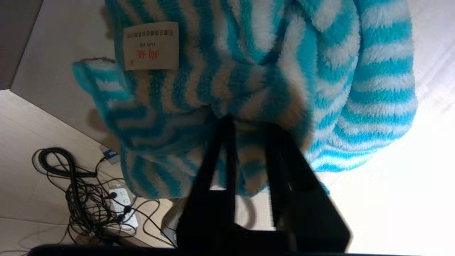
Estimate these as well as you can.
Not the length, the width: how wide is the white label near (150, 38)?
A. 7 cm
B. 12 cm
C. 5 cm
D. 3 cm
D. 3 cm
